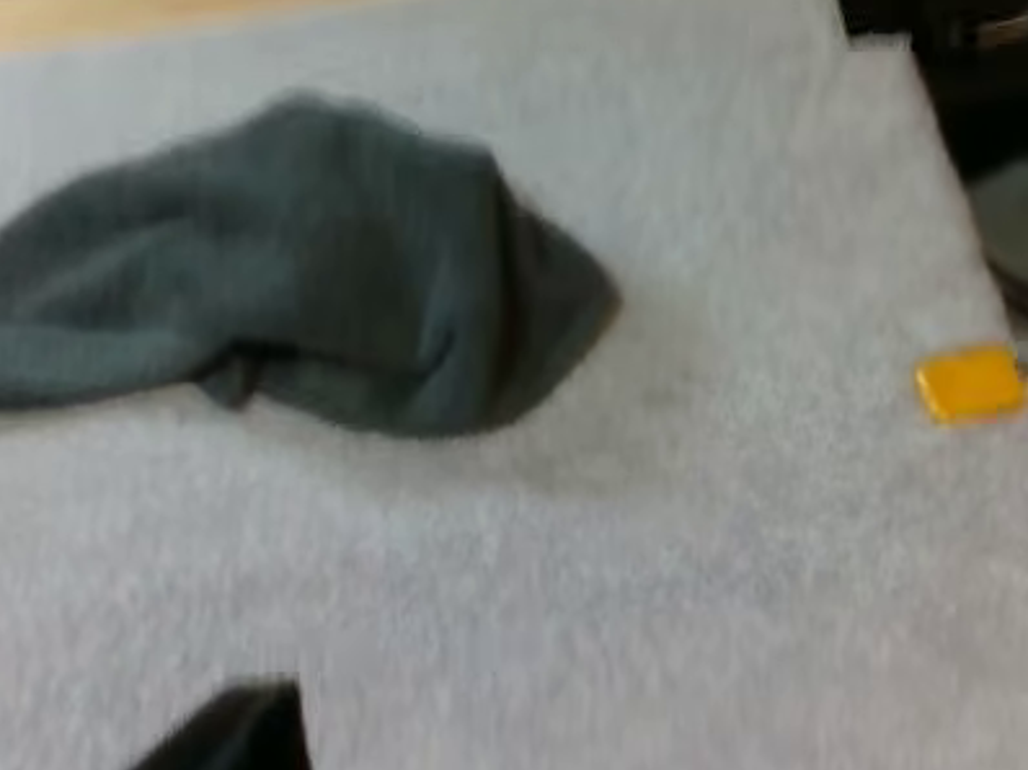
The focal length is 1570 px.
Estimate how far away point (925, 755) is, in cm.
44.4
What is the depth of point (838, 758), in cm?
44.5
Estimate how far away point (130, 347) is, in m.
0.538
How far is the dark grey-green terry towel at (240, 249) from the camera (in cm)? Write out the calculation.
Actual span ≈ 10.0 cm
Endpoints: (235, 403), (245, 119)
Apparent span = √((245 − 235)² + (403 − 119)²) = 284 px
Depth = focal length × actual span / apparent span = 1570 × 10.0 / 284 = 55.3 cm
